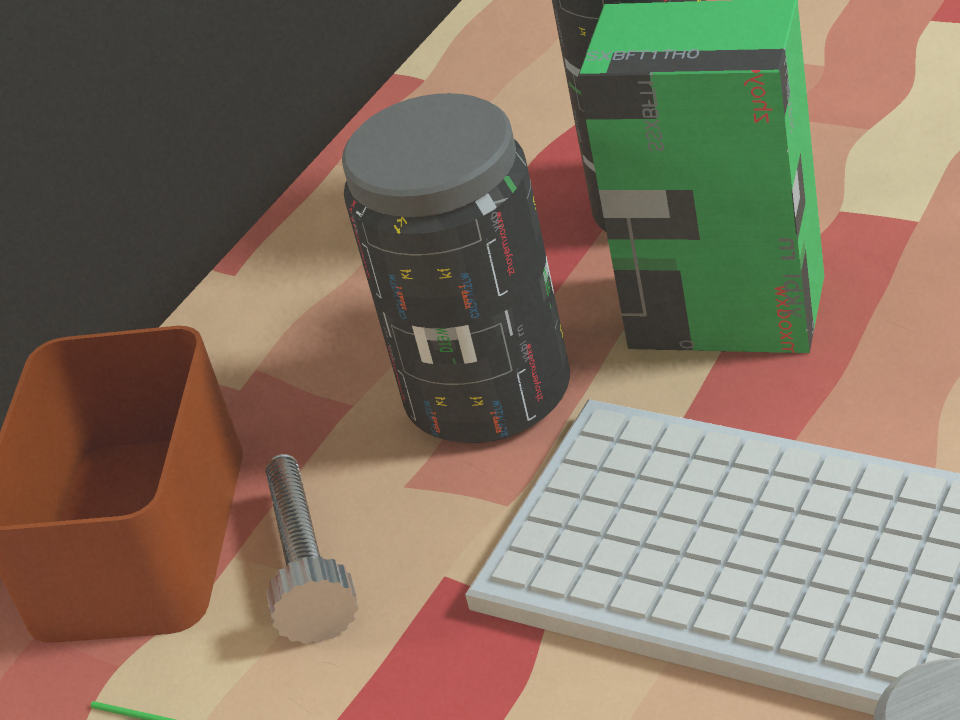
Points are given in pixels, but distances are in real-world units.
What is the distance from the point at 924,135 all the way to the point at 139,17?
0.671 metres

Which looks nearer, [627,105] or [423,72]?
[627,105]

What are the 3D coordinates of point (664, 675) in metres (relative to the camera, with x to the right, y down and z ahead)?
(0.077, 0.131, 0.832)

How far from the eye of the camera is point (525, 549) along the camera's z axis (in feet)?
2.882

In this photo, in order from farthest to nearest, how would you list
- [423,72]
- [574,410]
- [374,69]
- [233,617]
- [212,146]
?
[374,69] → [212,146] → [423,72] → [574,410] → [233,617]

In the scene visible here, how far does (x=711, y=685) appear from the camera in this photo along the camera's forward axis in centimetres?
82.3

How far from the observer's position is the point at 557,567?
86.6cm

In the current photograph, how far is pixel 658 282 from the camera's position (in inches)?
37.69

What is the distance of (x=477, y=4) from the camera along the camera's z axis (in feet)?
4.174

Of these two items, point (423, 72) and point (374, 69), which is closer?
point (423, 72)

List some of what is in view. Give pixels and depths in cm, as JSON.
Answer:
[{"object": "bin", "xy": [111, 464], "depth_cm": 99.5}, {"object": "jar", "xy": [456, 266], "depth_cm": 88.4}]

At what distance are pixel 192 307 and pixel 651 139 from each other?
12.06 inches

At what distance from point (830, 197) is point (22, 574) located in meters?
0.460

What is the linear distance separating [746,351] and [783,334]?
22 mm

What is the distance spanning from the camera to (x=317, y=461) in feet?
3.192

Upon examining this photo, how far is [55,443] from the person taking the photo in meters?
0.973

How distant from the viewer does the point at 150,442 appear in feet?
3.287

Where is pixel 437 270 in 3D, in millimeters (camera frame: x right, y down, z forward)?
(-19, -40, 885)
